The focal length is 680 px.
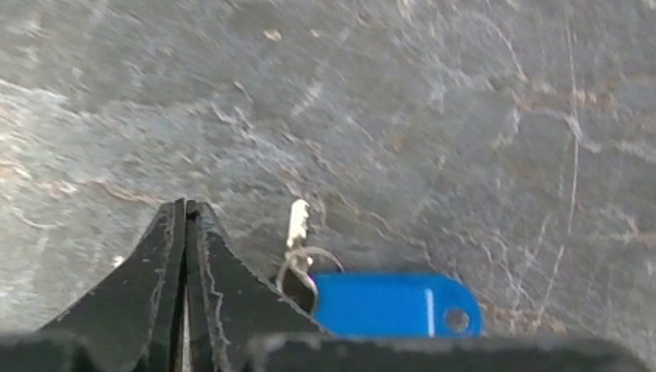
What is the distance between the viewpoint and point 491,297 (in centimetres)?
19.3

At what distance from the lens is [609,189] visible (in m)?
0.201

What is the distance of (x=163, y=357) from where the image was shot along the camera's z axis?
0.232ft

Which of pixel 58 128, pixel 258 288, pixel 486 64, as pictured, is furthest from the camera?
pixel 486 64

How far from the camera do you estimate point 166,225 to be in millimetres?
125

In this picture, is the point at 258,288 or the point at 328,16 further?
the point at 328,16

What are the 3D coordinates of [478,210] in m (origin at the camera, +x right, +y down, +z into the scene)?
(0.039, 0.006, 0.193)

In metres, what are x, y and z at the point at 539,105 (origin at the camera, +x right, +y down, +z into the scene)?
(0.056, -0.022, 0.198)

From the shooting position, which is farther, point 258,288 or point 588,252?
point 588,252

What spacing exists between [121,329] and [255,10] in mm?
125

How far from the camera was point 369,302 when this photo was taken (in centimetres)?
17.5

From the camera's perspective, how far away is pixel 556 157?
7.80 inches

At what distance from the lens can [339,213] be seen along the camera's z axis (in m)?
0.186

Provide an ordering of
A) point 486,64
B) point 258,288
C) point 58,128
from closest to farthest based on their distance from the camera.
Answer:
point 258,288 → point 58,128 → point 486,64

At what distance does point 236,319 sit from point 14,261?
111mm

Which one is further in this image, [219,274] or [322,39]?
[322,39]

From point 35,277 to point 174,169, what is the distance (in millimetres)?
47

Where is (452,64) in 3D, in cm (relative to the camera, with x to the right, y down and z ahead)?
(3.3, -3.4, 19.4)

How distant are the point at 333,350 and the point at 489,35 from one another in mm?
175

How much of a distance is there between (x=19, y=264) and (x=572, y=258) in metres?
0.148

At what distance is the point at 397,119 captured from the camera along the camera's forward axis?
0.190 metres

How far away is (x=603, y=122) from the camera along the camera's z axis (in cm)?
20.1

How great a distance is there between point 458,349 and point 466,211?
0.523ft
